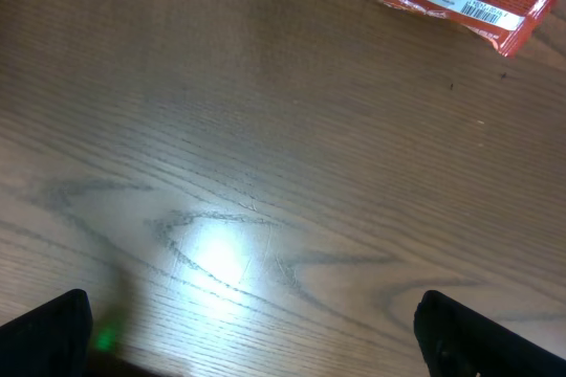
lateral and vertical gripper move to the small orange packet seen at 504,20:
Right by 16.4 cm and up by 7.5 cm.
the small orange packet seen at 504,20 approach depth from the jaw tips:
17.3 cm.
